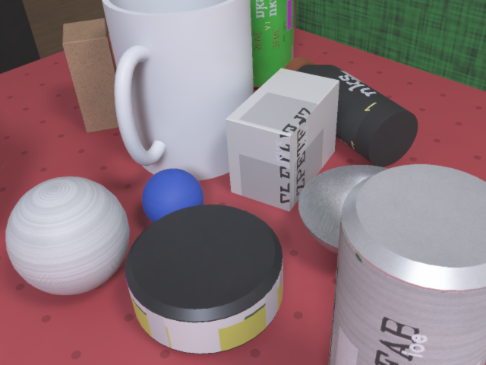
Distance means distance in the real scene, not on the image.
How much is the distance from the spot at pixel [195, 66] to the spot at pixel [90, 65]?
around 121 millimeters
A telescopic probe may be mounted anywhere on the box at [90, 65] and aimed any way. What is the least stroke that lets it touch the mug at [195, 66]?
around 21 millimeters
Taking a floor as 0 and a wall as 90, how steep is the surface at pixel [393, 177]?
around 0 degrees
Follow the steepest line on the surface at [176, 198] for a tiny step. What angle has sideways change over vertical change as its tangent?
around 40 degrees
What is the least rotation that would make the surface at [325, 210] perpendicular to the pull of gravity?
around 43 degrees
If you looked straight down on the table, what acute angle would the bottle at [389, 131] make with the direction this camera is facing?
around 26 degrees
